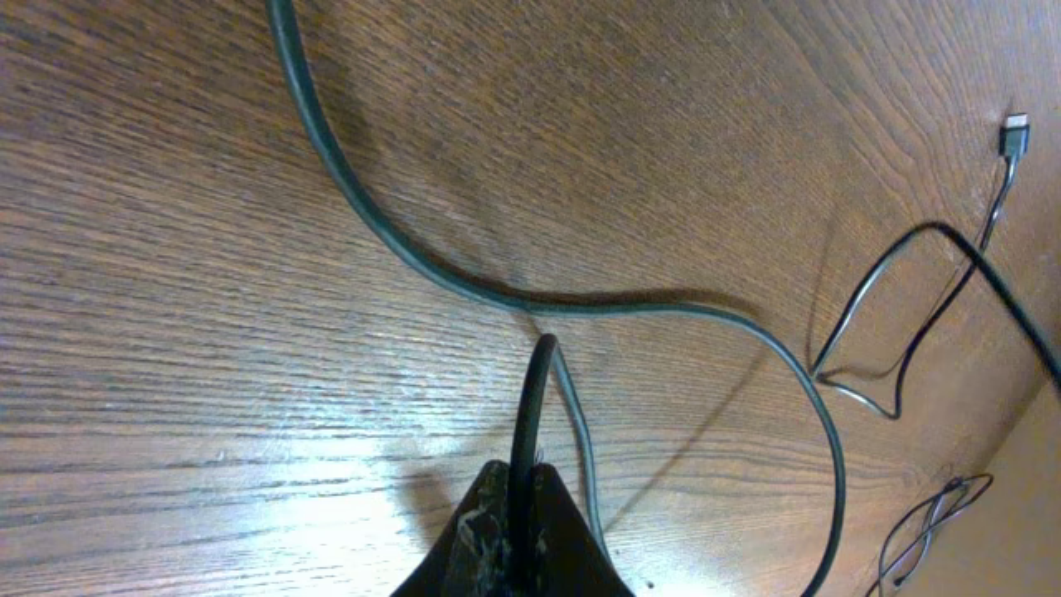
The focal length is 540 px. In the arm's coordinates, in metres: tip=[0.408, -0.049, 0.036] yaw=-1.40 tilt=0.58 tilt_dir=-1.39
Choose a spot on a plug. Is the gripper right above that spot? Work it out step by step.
Plug: pixel (1015, 126)
Where the gripper would land: (417, 362)
Error right in the picture ~ 0.342 m
Error up in the picture ~ 0.033 m
Picture right, in the arm's axes = (cos(yaw), sin(yaw)) = (cos(-1.40), sin(-1.40)) = (0.170, -0.985)
Picture up, in the arm's axes = (-sin(yaw), cos(yaw)) = (0.985, 0.170)
Move = error right * picture right + error up * picture up = 0.342 * (0.170, -0.985) + 0.033 * (0.985, 0.170) = (0.091, -0.331) m
Target = tip + move = (0.408, -0.049) + (0.091, -0.331) = (0.499, -0.380) m
Distance to move = sqrt(0.091**2 + (-0.331)**2) = 0.343 m
Lined up (within 0.02 m)? 0.343 >= 0.02, so no
